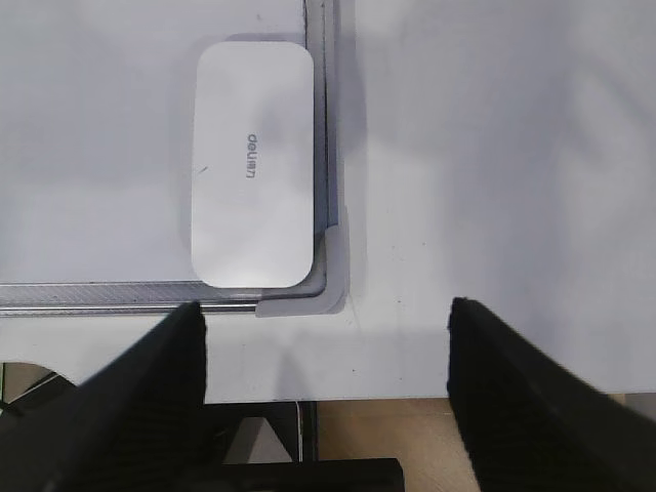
### which of pixel (629, 422) and pixel (116, 275) does the camera see from farther away
Pixel (116, 275).

### Camera distance of pixel (186, 298)? Answer in centimeters. No need to be exact. Say it as you would aloud.
Twenty-eight centimetres.

### Please tell me the depth of pixel (557, 73) as seen from the camera. Answer in centimeters. No need to be exact. Say it as you would aloud.
Thirty centimetres.

### Let me check the distance from pixel (53, 443) to pixel (116, 275). Answer in centimeters. No need to be exact. Say it as you would aloud.
Twenty-four centimetres.

### Checking: how far is pixel (258, 324) from my camera right now? Answer in centimeters. No need to be exact. Say it as you would aloud.
Twenty-eight centimetres.

